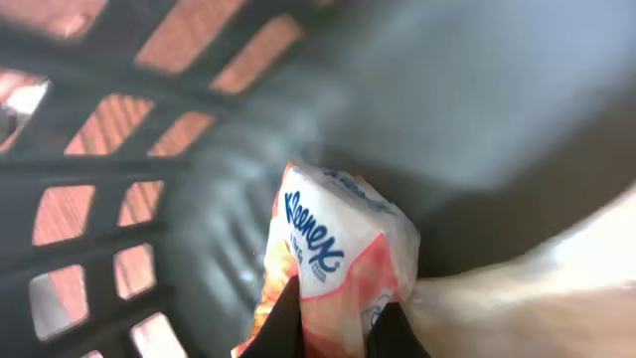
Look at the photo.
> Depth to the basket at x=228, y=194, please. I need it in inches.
5.0 in
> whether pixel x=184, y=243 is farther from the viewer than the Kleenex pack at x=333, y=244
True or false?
True
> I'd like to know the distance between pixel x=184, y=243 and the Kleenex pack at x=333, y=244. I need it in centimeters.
8.5 cm
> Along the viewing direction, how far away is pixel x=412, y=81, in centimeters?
9.9 cm
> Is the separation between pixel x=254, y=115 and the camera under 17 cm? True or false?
True
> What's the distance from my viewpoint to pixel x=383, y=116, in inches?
4.1 in
